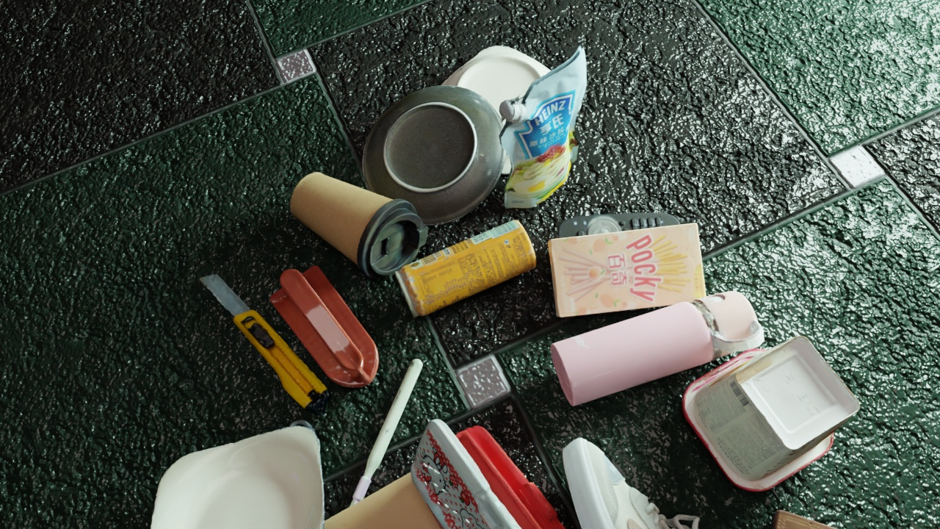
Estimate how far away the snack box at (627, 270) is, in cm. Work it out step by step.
Edges: (552, 279), (702, 262)
True size across the line of sight ≈ 16.1 cm
Size in the image = √((702 - 552)² + (279 - 262)²) = 151 px
Focal length ≈ 670 px
Depth = focal length × true size / size in the image = 670 × 16.1 / 151 = 71.4 cm
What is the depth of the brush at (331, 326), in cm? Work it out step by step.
Edges: (283, 271), (369, 383)
True size across the line of sight ≈ 14.8 cm
Size in the image = √((369 - 283)² + (383 - 271)²) = 141 px
Depth = focal length × true size / size in the image = 670 × 14.8 / 141 = 70.3 cm
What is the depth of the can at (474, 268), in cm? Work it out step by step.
Edges: (403, 295), (530, 241)
True size across the line of sight ≈ 14.9 cm
Size in the image = √((530 - 403)² + (295 - 241)²) = 138 px
Depth = focal length × true size / size in the image = 670 × 14.9 / 138 = 72.3 cm
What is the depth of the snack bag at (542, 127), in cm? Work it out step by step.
Edges: (581, 47), (507, 207)
True size across the line of sight ≈ 18.7 cm
Size in the image = √((581 - 507)² + (207 - 47)²) = 176 px
Depth = focal length × true size / size in the image = 670 × 18.7 / 176 = 71.2 cm
